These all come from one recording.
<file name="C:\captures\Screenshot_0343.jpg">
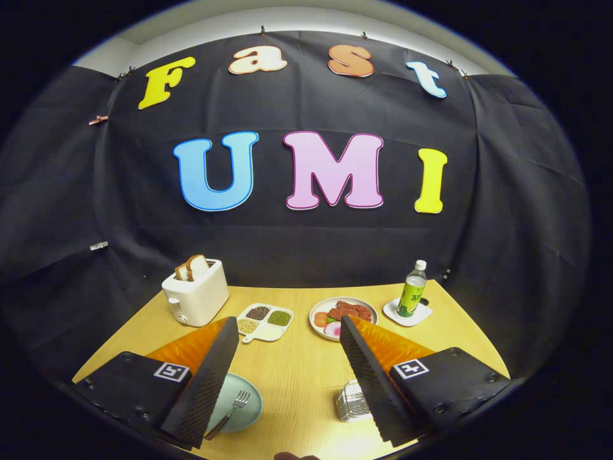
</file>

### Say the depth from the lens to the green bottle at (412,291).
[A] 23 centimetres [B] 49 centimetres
[B]

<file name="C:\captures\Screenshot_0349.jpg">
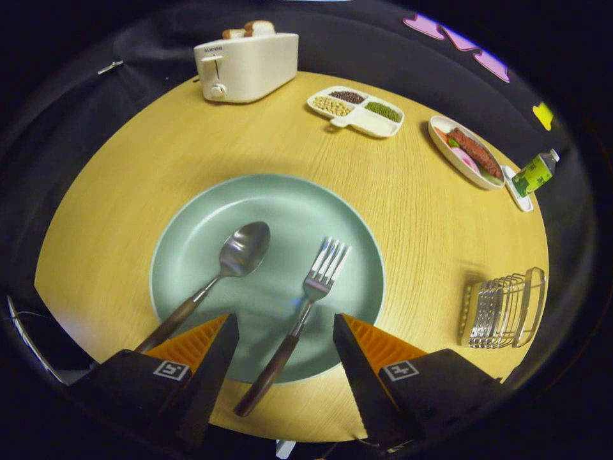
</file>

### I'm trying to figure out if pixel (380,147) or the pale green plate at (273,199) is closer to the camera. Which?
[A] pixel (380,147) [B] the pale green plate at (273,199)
[B]

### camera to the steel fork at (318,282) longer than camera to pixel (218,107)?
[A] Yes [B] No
[B]

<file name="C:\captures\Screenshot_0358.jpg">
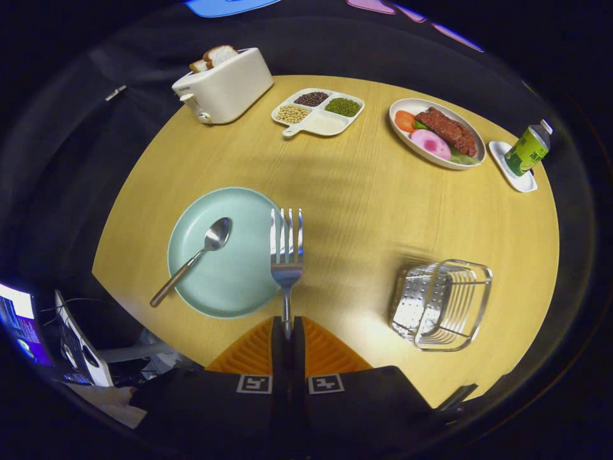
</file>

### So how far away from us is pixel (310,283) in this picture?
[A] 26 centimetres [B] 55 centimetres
[A]

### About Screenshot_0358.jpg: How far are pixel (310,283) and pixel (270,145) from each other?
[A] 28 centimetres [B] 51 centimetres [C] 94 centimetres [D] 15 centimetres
[A]

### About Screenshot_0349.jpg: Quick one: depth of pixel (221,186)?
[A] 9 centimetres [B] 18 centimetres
[B]

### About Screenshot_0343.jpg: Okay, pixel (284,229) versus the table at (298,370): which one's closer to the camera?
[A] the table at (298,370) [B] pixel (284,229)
[A]

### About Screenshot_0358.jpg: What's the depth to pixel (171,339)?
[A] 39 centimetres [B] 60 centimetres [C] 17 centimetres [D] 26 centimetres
[D]

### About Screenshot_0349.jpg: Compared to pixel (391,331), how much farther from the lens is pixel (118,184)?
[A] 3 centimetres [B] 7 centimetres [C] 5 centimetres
[A]

